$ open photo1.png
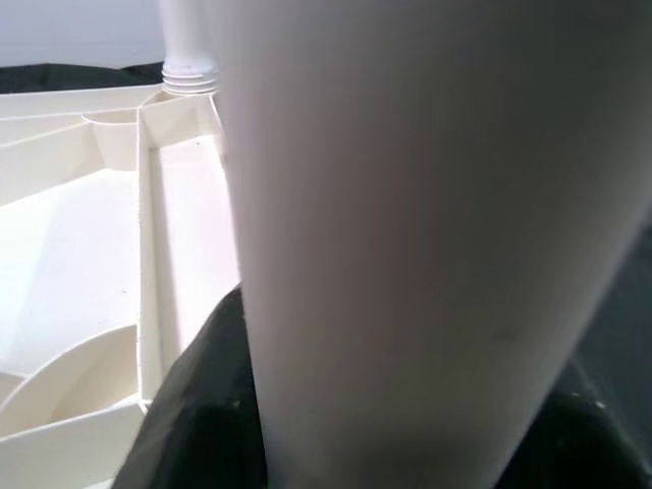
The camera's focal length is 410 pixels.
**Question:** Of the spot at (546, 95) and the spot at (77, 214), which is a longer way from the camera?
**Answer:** the spot at (77, 214)

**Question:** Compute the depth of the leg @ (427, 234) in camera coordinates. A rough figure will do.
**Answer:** 53 mm

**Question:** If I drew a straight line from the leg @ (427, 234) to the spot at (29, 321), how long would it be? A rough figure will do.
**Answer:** 146 mm

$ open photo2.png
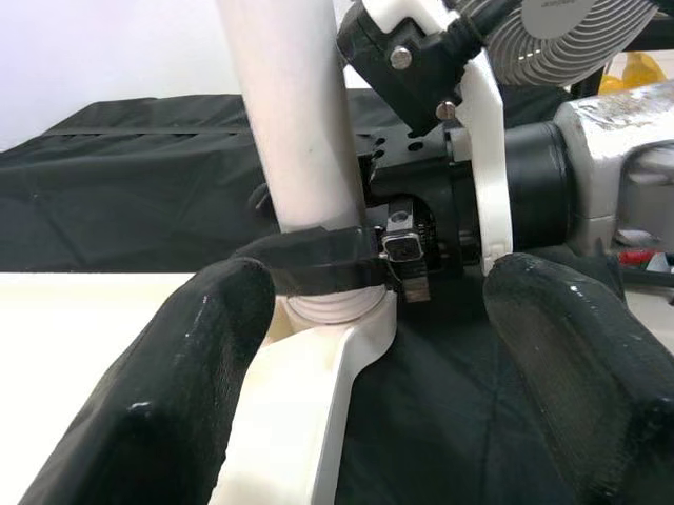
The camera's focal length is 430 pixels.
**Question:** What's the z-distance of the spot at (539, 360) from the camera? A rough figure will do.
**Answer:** 80 mm

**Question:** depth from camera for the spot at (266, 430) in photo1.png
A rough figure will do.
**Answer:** 61 mm

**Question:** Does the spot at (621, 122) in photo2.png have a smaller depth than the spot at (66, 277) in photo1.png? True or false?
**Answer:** true

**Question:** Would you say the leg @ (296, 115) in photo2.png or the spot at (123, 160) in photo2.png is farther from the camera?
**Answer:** the spot at (123, 160) in photo2.png

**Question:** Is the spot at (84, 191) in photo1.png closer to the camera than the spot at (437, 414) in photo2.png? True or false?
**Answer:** false

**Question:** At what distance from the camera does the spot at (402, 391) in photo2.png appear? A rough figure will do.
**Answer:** 179 mm

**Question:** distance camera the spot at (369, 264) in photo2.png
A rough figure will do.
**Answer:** 159 mm

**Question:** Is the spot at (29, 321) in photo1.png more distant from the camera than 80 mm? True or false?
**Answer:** true

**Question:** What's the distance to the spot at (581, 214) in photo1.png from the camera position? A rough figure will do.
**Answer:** 56 mm

